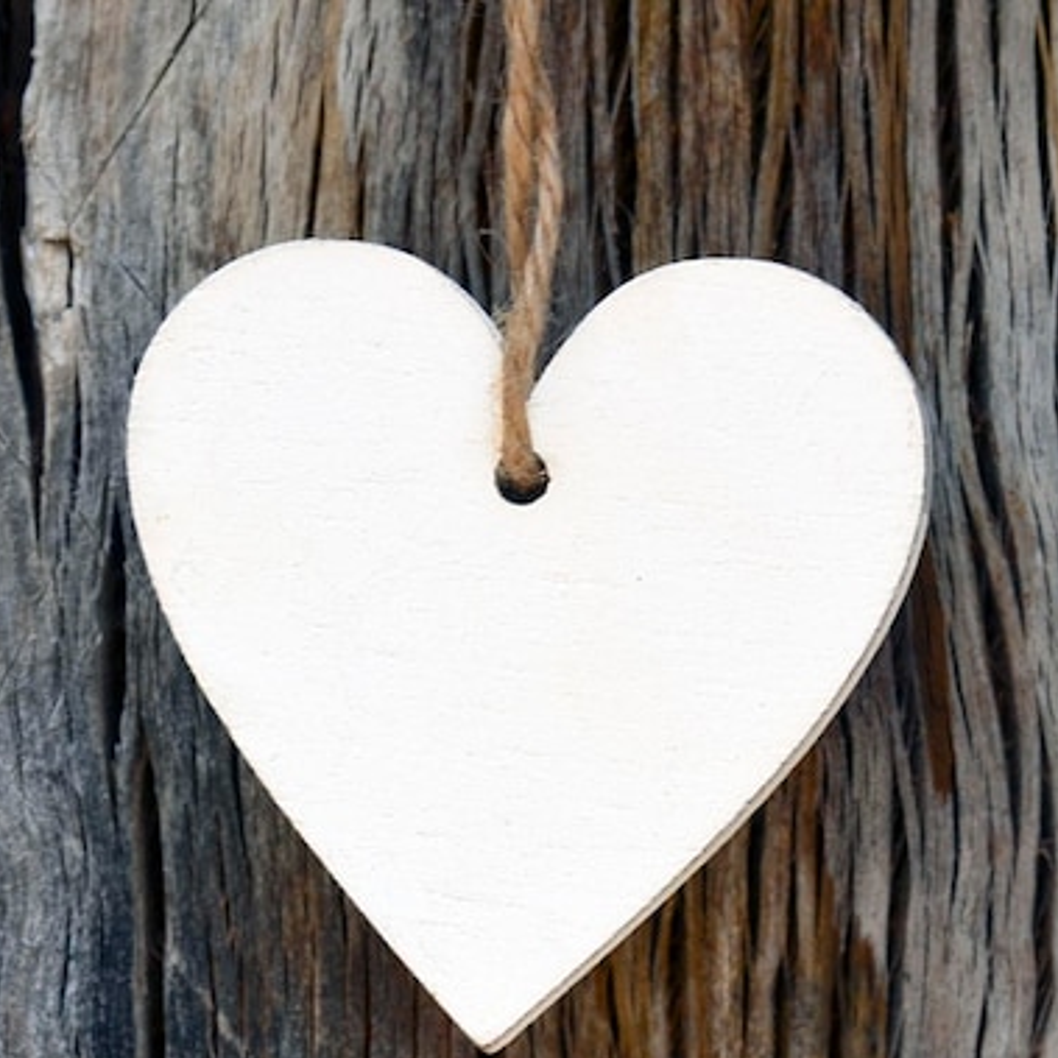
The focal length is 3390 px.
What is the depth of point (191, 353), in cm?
35.0
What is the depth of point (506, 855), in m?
0.34
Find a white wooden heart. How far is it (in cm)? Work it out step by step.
Position in the image: (503, 615)
Edges: (152, 576), (905, 582)
Apparent size = √((905 - 152)² + (582 - 576)²) = 753 px
True size ≈ 7.6 cm
Depth = focal length · true size / apparent size = 3390 · 7.6 / 753 = 34.2 cm
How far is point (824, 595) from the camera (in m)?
0.34
